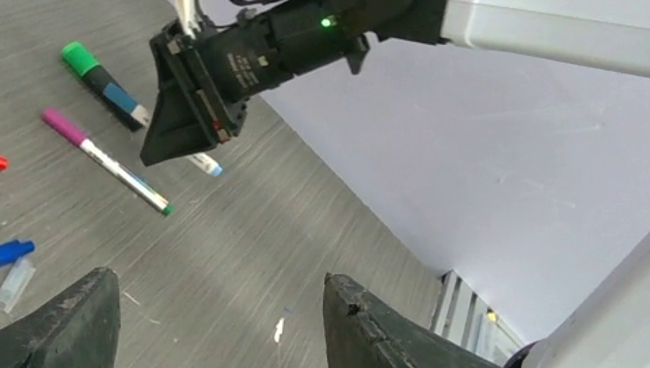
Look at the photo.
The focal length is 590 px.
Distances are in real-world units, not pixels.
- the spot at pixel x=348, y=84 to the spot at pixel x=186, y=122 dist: 330 millimeters
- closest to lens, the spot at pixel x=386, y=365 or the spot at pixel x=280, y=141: the spot at pixel x=386, y=365
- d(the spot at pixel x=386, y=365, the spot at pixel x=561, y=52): 332 millimeters
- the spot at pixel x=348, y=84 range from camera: 760 millimeters
